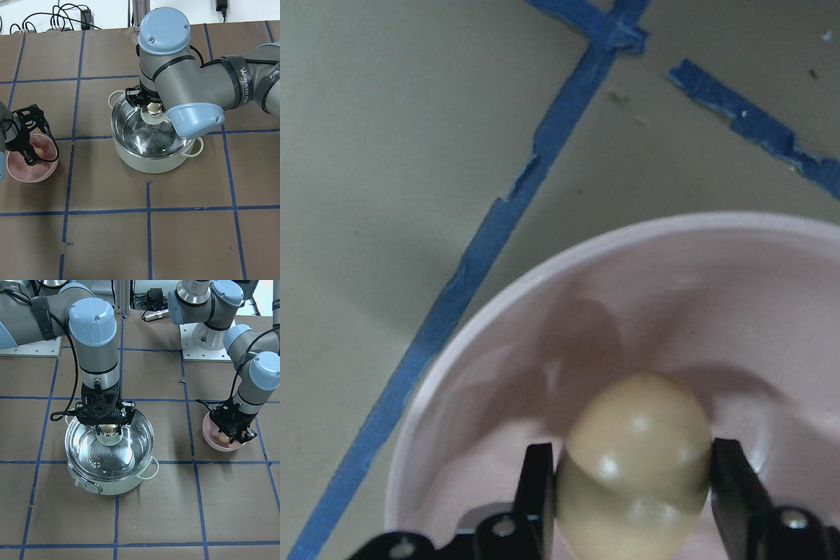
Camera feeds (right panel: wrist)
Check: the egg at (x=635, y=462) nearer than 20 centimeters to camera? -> Yes.
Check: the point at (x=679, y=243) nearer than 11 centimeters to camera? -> No.
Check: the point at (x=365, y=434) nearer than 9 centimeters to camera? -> No.
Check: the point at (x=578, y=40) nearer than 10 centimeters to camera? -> No.
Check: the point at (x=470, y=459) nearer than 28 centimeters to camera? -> Yes.
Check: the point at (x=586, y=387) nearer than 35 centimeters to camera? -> Yes.
